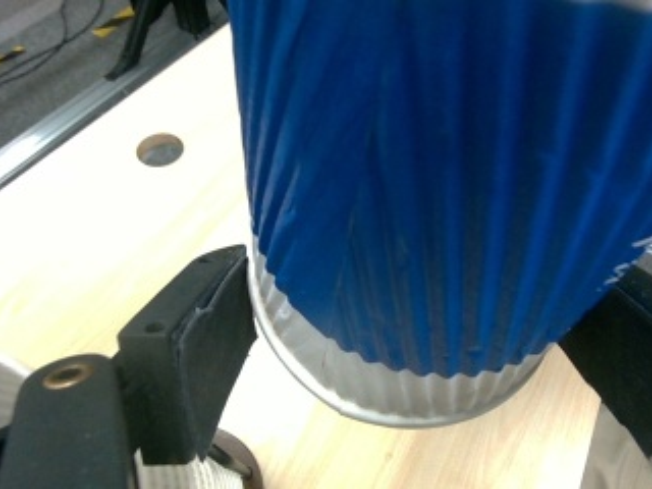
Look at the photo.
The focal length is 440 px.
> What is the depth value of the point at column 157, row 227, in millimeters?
455 millimeters.
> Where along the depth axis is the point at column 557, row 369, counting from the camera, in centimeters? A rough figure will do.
40 centimeters.
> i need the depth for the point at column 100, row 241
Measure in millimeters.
444 millimeters.
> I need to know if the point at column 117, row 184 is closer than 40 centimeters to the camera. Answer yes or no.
No.
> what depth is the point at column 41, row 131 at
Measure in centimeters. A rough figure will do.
136 centimeters.
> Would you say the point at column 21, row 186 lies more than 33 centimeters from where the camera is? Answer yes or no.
Yes.
